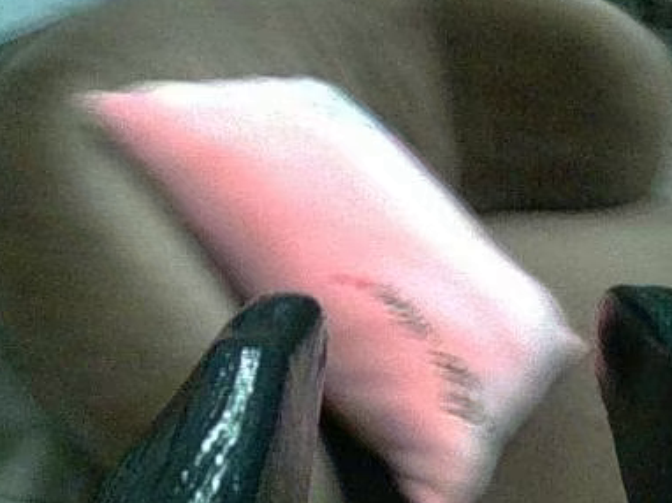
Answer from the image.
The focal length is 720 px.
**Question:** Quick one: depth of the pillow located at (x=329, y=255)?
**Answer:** 19.9 inches

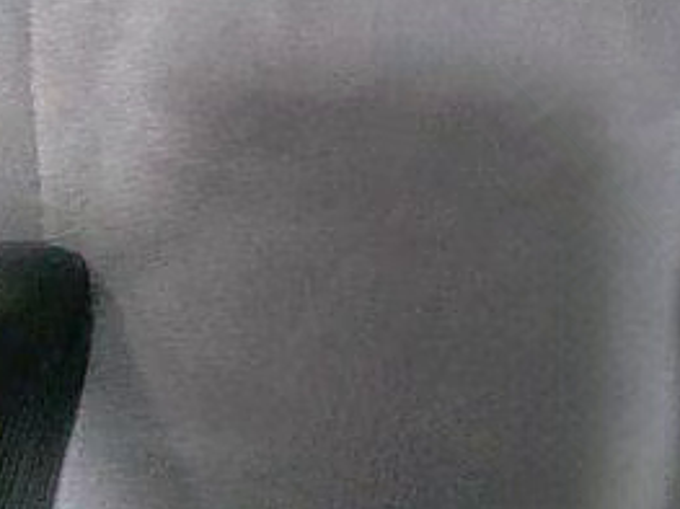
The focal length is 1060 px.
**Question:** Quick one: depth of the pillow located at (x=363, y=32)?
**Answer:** 4.2 inches

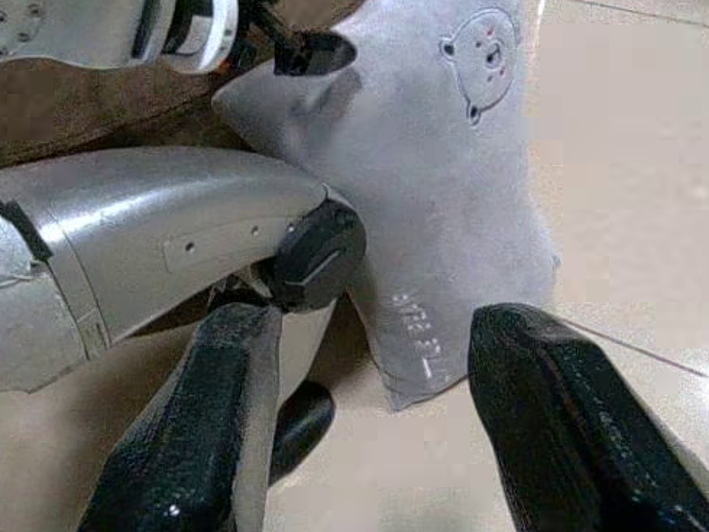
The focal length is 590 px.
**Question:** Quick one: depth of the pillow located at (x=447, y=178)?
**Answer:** 18.3 inches

